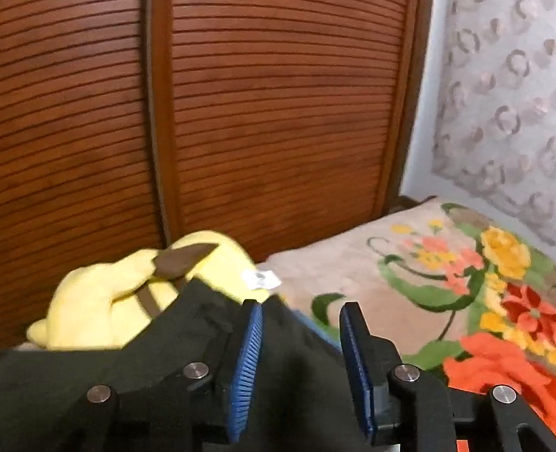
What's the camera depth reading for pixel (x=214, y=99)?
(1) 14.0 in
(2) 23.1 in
(2) 23.1 in
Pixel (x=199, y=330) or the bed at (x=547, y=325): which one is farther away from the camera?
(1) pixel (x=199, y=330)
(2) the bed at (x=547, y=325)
(2) the bed at (x=547, y=325)
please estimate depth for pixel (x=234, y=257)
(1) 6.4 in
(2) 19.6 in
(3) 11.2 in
(2) 19.6 in
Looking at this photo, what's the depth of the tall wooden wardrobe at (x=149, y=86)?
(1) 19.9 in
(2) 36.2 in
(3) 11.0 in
(1) 19.9 in
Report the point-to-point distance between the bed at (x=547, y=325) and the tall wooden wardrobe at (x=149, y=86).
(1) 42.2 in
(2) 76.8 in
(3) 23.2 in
(1) 42.2 in
